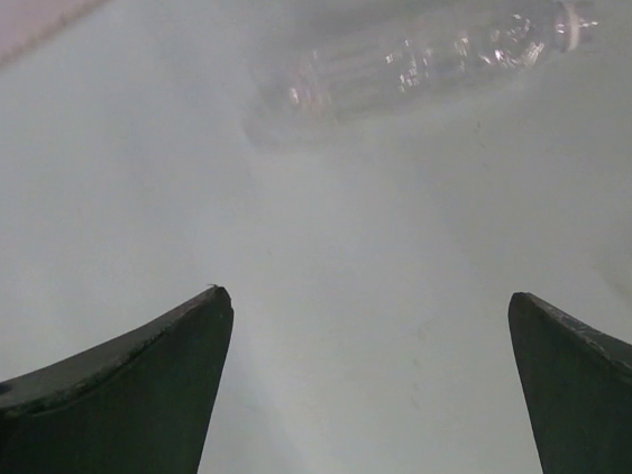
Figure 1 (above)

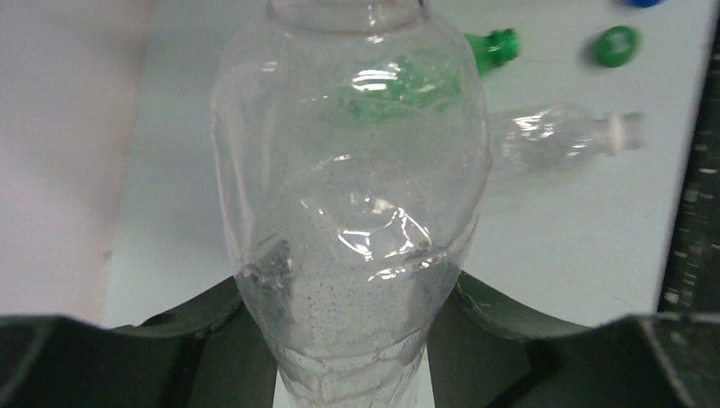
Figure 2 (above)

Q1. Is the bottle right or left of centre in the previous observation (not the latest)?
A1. right

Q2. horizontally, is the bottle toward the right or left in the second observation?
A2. right

